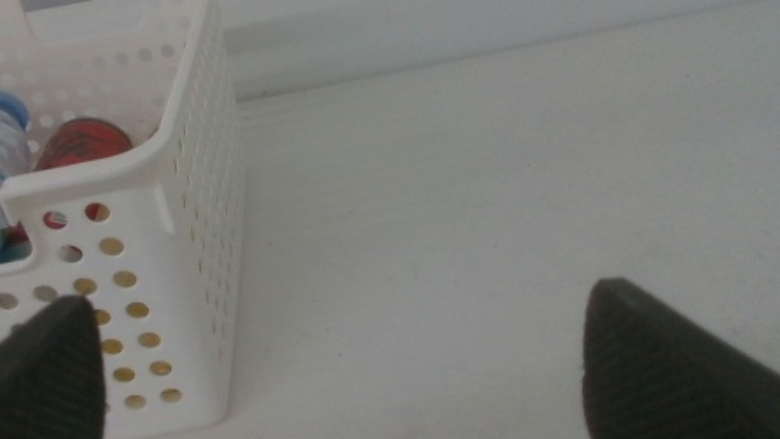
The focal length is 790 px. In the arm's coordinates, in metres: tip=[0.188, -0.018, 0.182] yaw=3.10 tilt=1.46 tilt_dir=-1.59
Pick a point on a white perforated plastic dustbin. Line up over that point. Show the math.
White perforated plastic dustbin: at (188, 202)
Where the gripper would land: below the image
Offset right in the image ≈ -0.068 m
Offset up in the image ≈ 0.172 m
Image right, in the arm's axes = (cos(yaw), sin(yaw)) = (cos(3.10), sin(3.10)) = (-0.999, 0.042)
Image up, in the arm's axes = (-sin(yaw), cos(yaw)) = (-0.042, -0.999)
Move = offset right · image right + offset up · image up = -0.068 · (-0.999, 0.042) + 0.172 · (-0.042, -0.999) = (0.061, -0.175) m
New position = tip + move = (0.188, -0.018) + (0.061, -0.175) = (0.249, -0.193) m
Distance to move = √(0.061² + (-0.175)²) = 0.185 m
Lined up before the move (within 0.02 m)? 0.185 ≥ 0.02, so no
